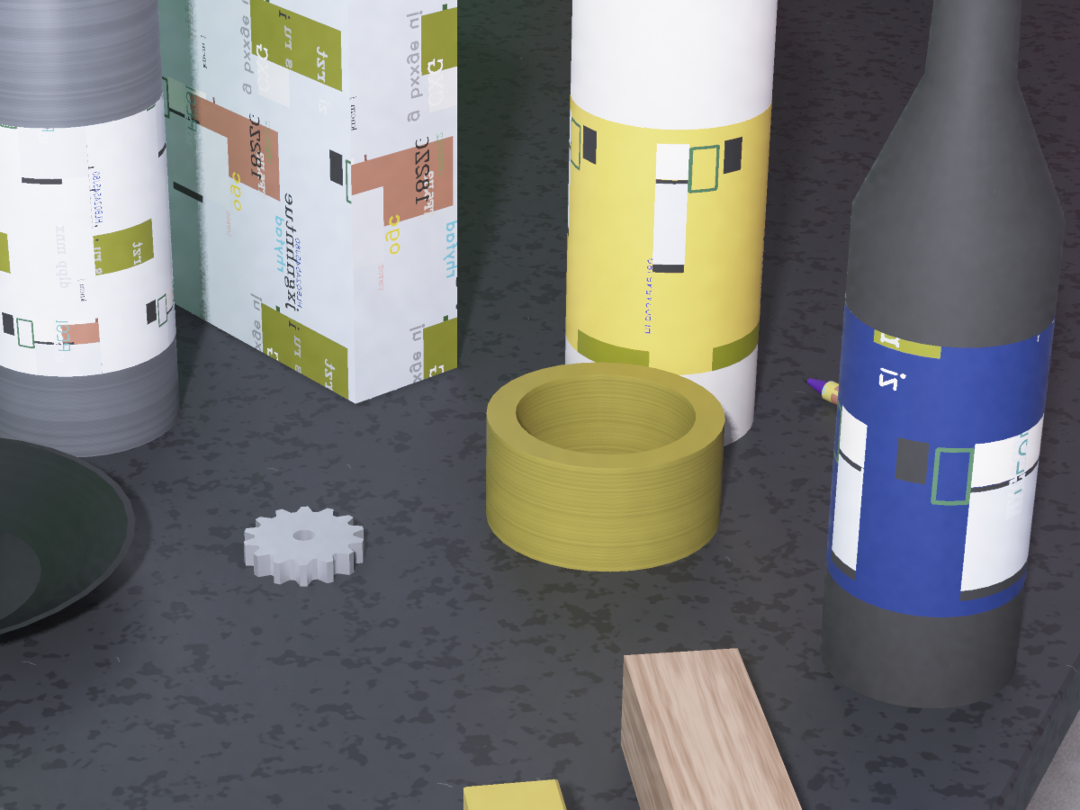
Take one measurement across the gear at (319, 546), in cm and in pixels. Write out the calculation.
True size ≈ 4.9 cm
Endpoints: (244, 546), (363, 546)
Apparent size = 363 - 244 = 119 px
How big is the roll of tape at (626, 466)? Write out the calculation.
True size ≈ 9.8 cm
Endpoints: (486, 466), (722, 466)
Apparent size = 722 - 486 = 236 px
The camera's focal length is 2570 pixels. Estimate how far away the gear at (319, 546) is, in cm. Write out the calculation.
Distance from the camera = focal length × true size / apparent size = 2570 × 4.9 / 119 = 105.8 cm
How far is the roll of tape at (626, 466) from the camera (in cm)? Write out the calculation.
Distance from the camera = focal length × true size / apparent size = 2570 × 9.8 / 236 = 106.7 cm
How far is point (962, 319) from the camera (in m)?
0.898
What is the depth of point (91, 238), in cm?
109.9
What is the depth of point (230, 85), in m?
1.197
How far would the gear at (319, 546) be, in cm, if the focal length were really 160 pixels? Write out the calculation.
Distance from the camera = focal length × true size / apparent size = 160 × 4.9 / 119 = 6.6 cm
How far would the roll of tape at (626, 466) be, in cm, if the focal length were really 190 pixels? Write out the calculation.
Distance from the camera = focal length × true size / apparent size = 190 × 9.8 / 236 = 7.9 cm
